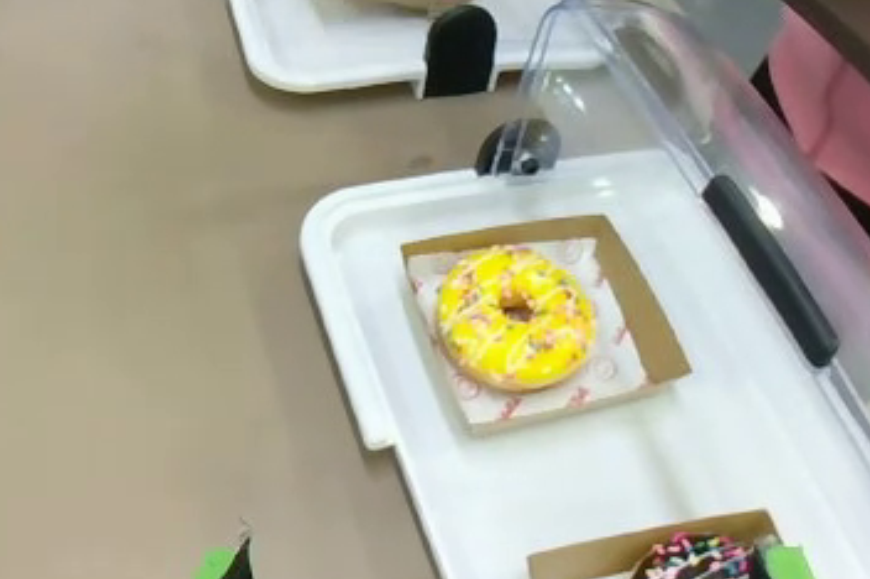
Before I pick it up, is the yellow donut seen at (517, 325) wider than 6 centimetres? Reply YES or NO. YES
Range to the yellow donut seen at (517, 325)? Round it. Don't use digits. Fifty-one centimetres
